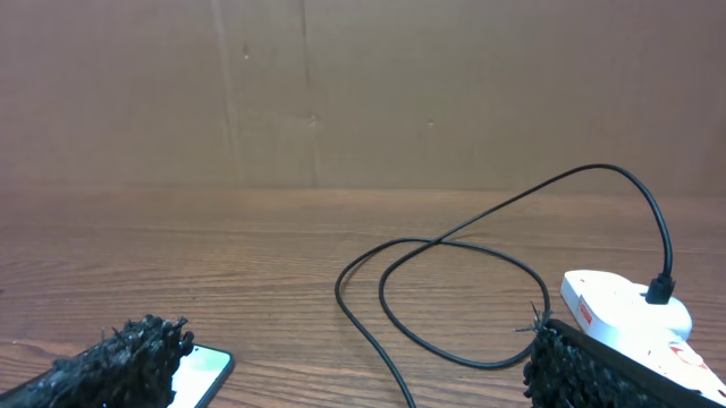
Measured left/right from the fingertips, the phone @ (202,373) sits 0.129 m left.
In the gripper's forward direction, the gap from the tips to the connector @ (661,287) measures 0.151 m.
Projected onto the approach axis, the distance from the fingertips to the phone @ (202,373) comes to 0.140 m.
The side-to-side move that centers the gripper on the connector @ (661,287) is 0.225 m right.
